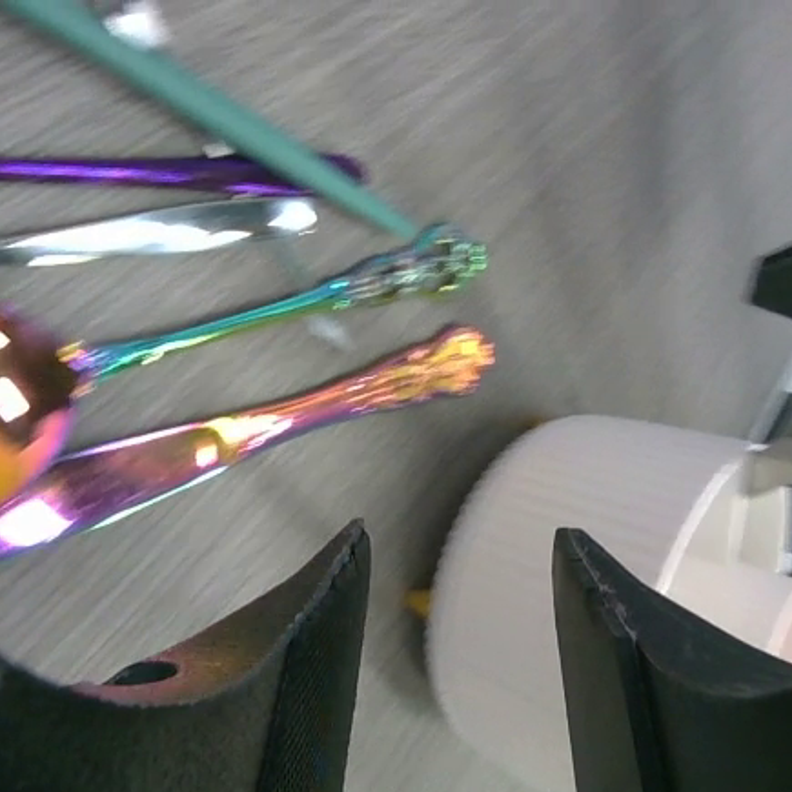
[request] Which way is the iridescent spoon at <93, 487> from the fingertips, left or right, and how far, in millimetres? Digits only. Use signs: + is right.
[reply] -87
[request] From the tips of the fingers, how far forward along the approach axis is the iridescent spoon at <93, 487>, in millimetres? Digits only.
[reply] 16
